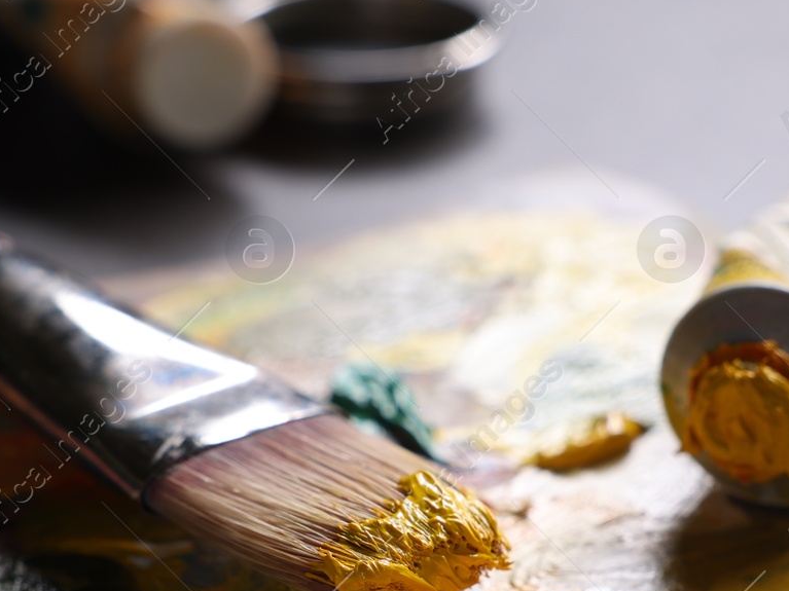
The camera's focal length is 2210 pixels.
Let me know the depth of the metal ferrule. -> Around 21.3 centimetres
